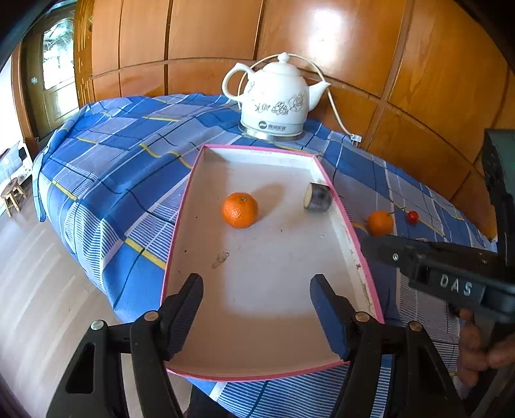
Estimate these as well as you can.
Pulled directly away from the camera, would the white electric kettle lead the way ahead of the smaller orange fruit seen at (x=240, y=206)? yes
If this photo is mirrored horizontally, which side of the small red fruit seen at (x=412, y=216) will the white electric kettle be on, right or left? right
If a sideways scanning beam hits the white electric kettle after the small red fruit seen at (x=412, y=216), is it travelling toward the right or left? left
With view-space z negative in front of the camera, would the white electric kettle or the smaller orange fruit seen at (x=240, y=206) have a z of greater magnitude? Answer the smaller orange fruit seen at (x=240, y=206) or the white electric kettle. the white electric kettle
